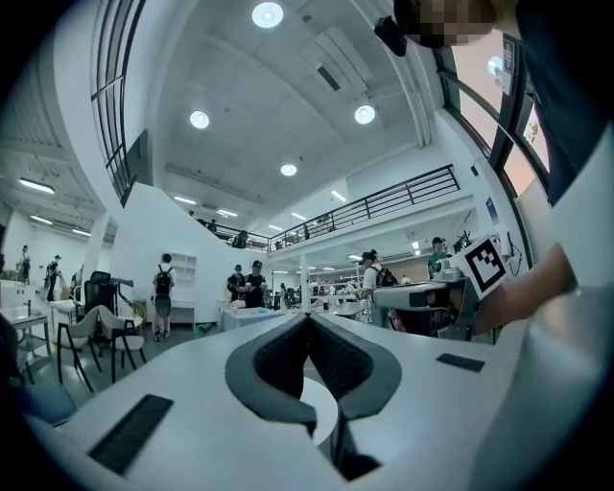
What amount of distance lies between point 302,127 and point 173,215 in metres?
5.08

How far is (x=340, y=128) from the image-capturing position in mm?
4344

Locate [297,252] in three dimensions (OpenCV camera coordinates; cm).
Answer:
(-35.4, 50.9, 619.1)

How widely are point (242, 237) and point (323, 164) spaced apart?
17.250ft

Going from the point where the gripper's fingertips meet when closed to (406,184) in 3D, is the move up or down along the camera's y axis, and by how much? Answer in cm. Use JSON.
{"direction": "up", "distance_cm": 181.6}

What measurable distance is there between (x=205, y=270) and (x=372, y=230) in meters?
5.20

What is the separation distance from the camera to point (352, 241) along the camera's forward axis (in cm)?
463.1

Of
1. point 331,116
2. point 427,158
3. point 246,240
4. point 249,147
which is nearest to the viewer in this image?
point 427,158

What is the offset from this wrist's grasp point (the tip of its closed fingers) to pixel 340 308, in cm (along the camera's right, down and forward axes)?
(57.1, 109.9, 219.0)

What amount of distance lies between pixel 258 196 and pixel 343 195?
479.6cm

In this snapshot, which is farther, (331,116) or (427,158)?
(331,116)

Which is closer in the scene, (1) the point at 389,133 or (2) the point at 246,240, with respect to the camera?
(1) the point at 389,133

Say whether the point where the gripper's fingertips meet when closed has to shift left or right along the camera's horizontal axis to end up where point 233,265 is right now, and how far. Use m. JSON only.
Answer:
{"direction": "left", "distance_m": 2.508}

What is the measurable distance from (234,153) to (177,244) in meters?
4.13

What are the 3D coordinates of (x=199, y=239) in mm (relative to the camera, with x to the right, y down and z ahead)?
(-3265, -48, 3837)

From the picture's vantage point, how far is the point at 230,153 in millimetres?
5007

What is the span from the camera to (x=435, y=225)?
138.82 inches

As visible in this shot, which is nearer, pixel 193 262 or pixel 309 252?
pixel 193 262

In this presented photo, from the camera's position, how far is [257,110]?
357.0 centimetres

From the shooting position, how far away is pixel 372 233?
4.20 m

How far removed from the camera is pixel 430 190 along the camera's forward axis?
3.34m

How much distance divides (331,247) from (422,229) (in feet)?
10.34

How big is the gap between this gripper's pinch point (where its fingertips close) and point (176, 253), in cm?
470.5

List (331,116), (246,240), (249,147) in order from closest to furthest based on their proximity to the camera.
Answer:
(331,116) → (249,147) → (246,240)

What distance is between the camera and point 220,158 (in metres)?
5.13

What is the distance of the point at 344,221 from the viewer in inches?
207.76

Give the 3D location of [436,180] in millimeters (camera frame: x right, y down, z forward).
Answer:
(3821, -1773, 3225)
